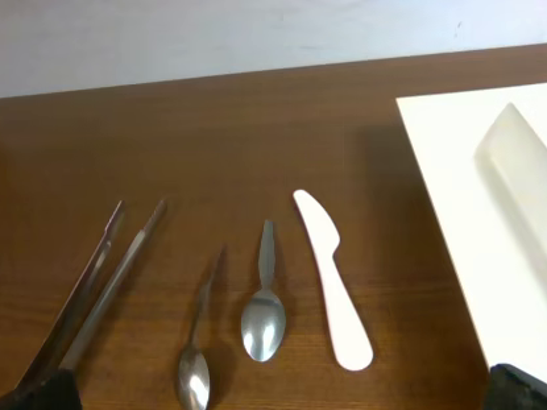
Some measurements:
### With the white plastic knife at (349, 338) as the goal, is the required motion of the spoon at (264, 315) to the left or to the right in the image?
right

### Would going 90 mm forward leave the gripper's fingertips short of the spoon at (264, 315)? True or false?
true

